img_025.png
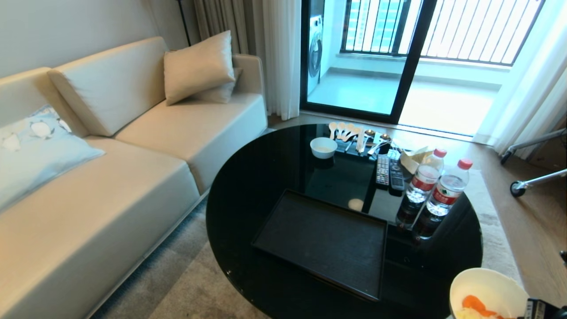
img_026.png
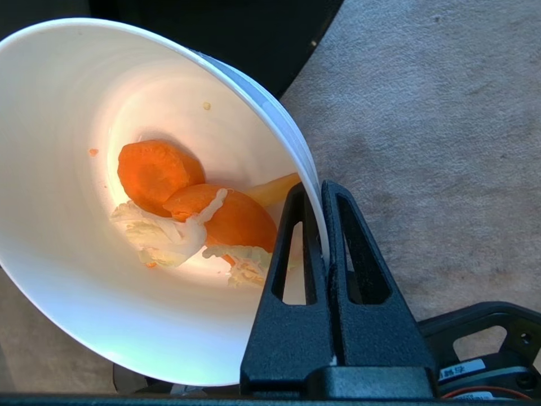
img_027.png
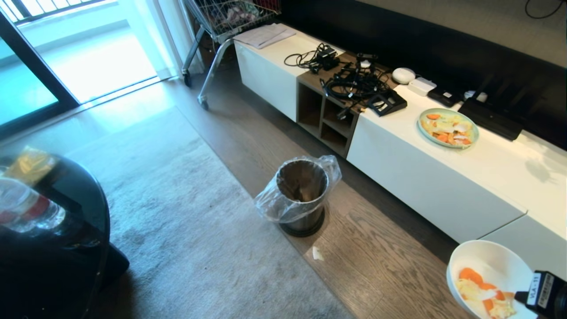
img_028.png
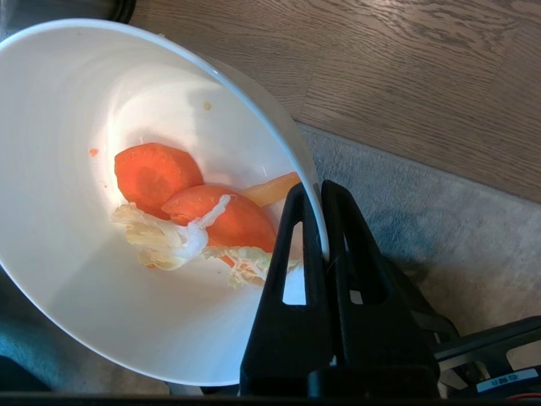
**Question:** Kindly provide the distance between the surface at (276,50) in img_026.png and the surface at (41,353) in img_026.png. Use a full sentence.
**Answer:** The surface at (276,50) in img_026.png and the surface at (41,353) in img_026.png sit about 106.8 cm from each other.

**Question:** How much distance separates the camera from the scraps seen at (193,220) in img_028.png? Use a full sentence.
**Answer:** The camera sees the scraps seen at (193,220) in img_028.png at a depth of 12.6 cm.

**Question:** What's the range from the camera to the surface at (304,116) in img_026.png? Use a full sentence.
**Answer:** The distance from the camera to the surface at (304,116) in img_026.png comes out to 69.2 cm.

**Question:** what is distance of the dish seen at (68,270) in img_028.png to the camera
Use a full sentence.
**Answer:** Measured from the camera, the dish seen at (68,270) in img_028.png is 14.0 cm away.

